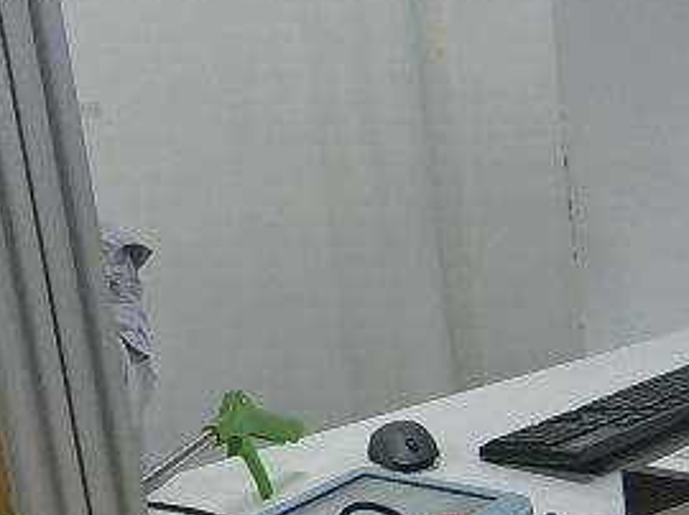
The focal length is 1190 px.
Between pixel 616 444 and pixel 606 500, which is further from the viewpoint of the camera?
pixel 616 444

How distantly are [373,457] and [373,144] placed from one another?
4.968ft

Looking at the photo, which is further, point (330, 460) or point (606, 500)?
point (330, 460)

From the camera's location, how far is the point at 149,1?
105.32 inches

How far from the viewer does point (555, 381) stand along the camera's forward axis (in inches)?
63.06

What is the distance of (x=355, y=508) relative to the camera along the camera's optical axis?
105.5 centimetres

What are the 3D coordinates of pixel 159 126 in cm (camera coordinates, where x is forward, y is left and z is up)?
(269.3, 42.0, 29.8)

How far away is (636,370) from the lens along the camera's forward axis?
1.595m

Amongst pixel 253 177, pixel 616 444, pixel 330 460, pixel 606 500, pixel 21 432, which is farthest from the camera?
pixel 253 177

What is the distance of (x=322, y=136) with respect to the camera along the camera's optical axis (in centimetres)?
292.1

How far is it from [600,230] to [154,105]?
3.300 feet

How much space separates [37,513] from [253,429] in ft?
2.283

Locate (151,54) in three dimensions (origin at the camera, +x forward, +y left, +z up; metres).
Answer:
(2.680, 0.434, 0.456)

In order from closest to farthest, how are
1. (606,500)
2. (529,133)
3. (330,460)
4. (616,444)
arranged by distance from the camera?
(606,500), (616,444), (330,460), (529,133)

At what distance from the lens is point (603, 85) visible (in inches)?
98.94

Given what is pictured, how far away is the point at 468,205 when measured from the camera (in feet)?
8.699

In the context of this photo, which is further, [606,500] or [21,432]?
[606,500]

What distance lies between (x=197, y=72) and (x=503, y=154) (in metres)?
0.723

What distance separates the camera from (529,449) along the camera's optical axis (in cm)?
125.1

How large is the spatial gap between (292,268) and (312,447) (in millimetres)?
1500

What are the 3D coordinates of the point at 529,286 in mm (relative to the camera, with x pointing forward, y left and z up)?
(2570, -386, -64)

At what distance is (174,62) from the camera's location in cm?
271.2

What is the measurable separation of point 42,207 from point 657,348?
1307 mm
